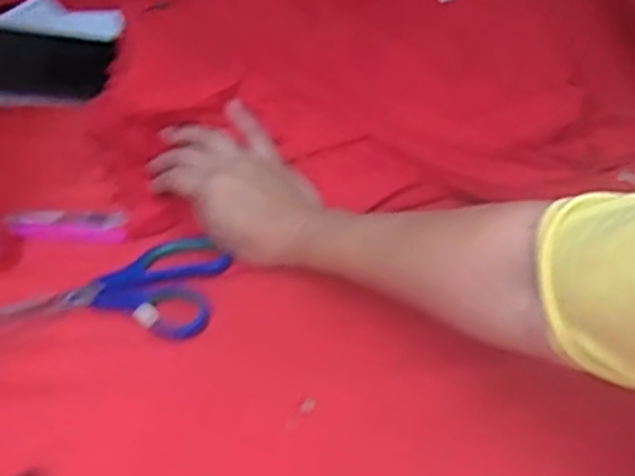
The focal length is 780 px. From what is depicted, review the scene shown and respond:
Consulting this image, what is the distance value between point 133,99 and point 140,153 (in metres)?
0.060

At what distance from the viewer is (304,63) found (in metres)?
0.667

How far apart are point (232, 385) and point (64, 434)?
10.3 cm

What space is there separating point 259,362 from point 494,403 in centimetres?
15.9

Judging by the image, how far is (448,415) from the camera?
496mm

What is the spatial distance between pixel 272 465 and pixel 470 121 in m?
0.302

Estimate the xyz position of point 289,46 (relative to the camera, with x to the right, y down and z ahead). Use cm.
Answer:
(-2.3, -16.6, 68.5)

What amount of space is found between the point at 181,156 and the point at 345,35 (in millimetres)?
201

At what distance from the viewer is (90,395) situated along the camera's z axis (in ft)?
1.753

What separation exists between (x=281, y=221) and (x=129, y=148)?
0.167m

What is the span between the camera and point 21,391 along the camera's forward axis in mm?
543

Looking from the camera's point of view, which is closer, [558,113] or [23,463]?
[23,463]

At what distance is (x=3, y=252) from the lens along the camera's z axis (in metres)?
0.623

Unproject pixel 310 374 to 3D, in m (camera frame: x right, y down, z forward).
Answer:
(-0.003, 0.091, 0.533)

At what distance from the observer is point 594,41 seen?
2.668 ft

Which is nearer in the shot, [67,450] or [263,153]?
[67,450]

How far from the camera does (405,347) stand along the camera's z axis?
0.534 m

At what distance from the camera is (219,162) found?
1.950ft

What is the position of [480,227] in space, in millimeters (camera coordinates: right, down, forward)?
(92, -6, 435)

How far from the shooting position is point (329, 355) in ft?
1.771
